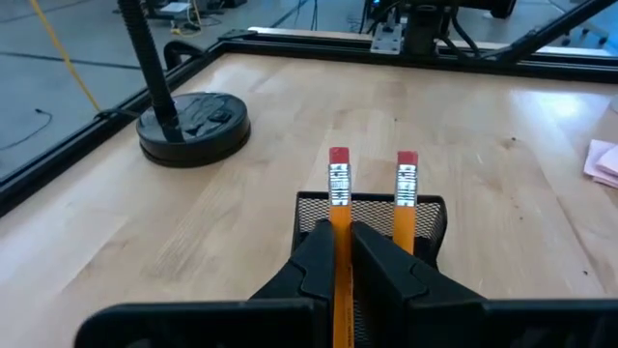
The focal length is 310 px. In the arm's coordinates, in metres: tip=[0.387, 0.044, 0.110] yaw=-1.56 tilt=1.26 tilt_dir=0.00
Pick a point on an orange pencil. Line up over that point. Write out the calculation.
Orange pencil: at (339, 215)
Where the gripper would land: (340, 231)
Error right in the picture ≈ -0.001 m
Error up in the picture ≈ 0.003 m
Picture right, in the arm's axes = (cos(yaw), sin(yaw)) = (cos(-1.56), sin(-1.56)) = (0.011, -1.000)
Picture up, in the arm's axes = (-sin(yaw), cos(yaw)) = (1.000, 0.011)
Move = error right × picture right + error up × picture up = -0.001 × (0.011, -1.000) + 0.003 × (1.000, 0.011) = (0.003, 0.001) m
New position = tip + move = (0.387, 0.044) + (0.003, 0.001) = (0.390, 0.045) m
Length of the move = √(0.003² + 0.001²) = 0.003 m
Already lined up (within 0.02 m)? 0.003 < 0.02, so yes
